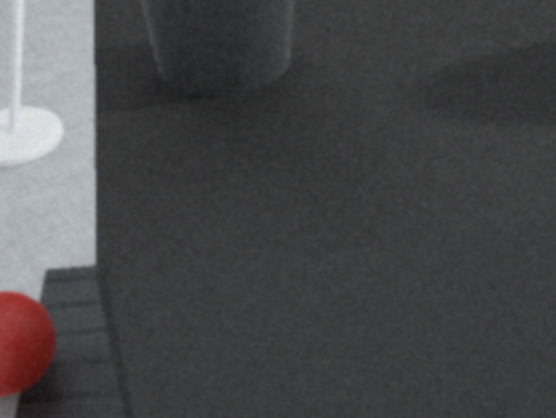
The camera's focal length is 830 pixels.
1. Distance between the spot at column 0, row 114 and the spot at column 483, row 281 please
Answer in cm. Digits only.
87.4
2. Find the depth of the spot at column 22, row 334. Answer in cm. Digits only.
64.5
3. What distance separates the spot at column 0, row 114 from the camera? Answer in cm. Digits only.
101.5
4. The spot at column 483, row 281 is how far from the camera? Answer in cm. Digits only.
25.5
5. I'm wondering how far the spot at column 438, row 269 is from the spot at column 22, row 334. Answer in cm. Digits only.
47.3
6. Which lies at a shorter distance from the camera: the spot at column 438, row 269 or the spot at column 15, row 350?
spot at column 438, row 269
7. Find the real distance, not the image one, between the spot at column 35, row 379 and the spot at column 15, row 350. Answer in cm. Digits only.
3.7
